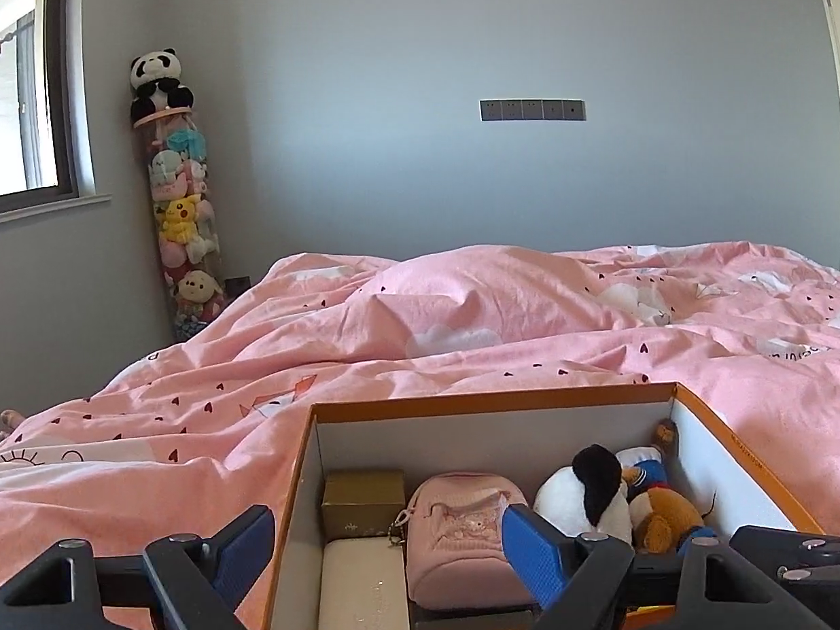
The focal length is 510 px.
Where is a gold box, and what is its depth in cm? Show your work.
Location: (363, 498)
Edges: (321, 508), (405, 501)
Size in pixels = √((405 - 321)² + (508 - 501)²) = 84 px
Actual size ≈ 5.9 cm
Depth = focal length × actual size / size in pixels = 510 × 5.9 / 84 = 35.8 cm
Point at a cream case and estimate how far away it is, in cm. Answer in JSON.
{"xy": [363, 599], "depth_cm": 30.2}
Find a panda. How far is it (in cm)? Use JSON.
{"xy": [157, 71], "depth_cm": 165.2}
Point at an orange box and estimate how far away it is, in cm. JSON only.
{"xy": [747, 456], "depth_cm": 26.8}
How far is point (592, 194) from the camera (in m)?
1.869
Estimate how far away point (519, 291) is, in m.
0.710
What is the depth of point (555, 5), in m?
1.552
